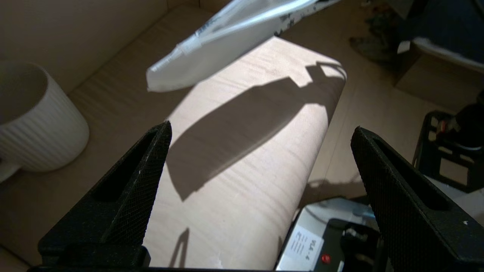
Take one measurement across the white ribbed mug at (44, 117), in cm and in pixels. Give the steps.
Actual size ≈ 11.6 cm
Edges: (44, 70), (44, 171)
Apparent size = 171 - 70 = 101 px
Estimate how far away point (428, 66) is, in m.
1.218
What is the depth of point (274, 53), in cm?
43.2
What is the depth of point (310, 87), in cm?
39.7
